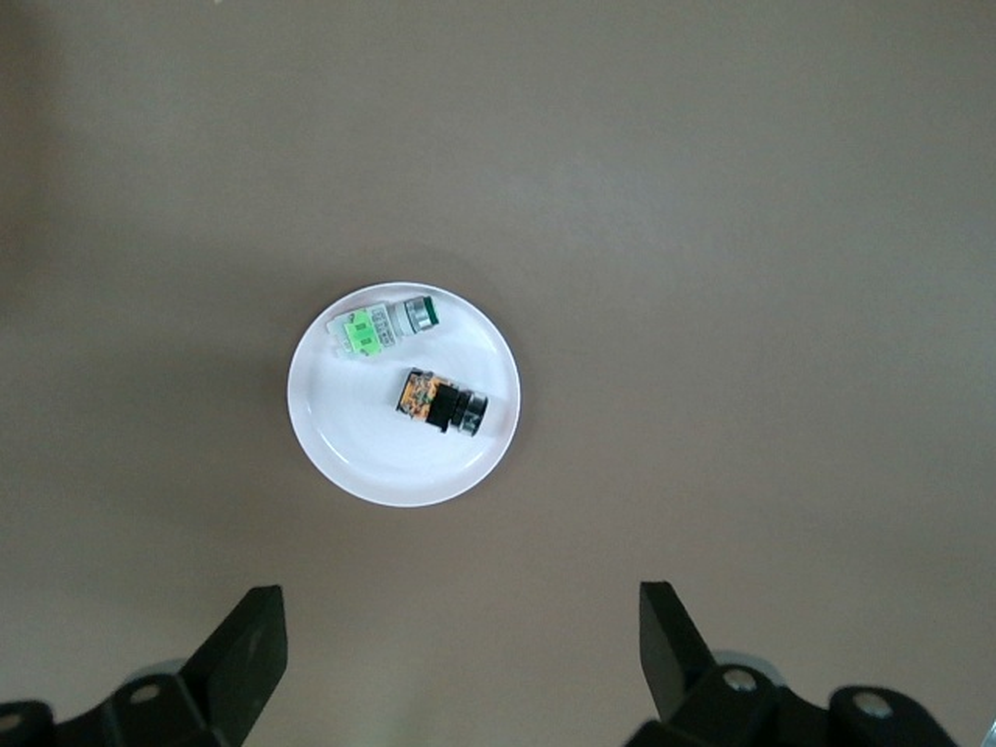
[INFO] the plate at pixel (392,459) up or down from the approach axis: down
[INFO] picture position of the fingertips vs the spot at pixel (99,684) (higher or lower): higher
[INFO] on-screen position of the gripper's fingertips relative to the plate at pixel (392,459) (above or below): below
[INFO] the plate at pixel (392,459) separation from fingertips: 35.3 cm
